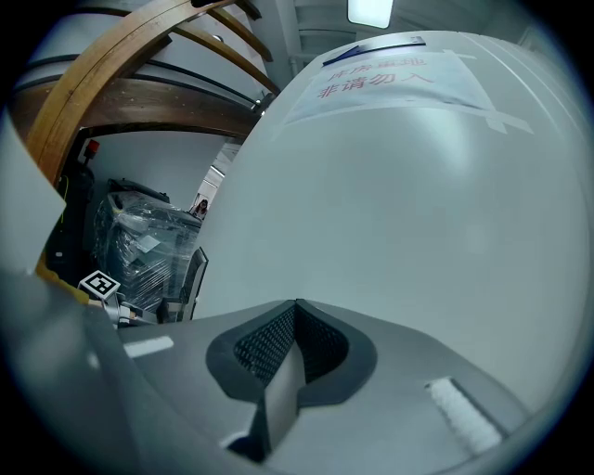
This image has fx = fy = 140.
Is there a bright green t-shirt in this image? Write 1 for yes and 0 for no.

0

